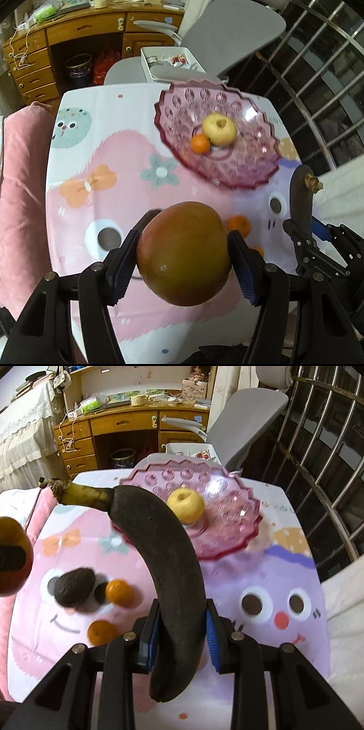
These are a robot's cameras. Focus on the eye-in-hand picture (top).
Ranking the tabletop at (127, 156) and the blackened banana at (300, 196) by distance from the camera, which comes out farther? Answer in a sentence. I'd go with the tabletop.
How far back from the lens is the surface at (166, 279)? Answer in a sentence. It's 75 mm away.
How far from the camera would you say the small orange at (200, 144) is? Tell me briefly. Roughly 323 mm.
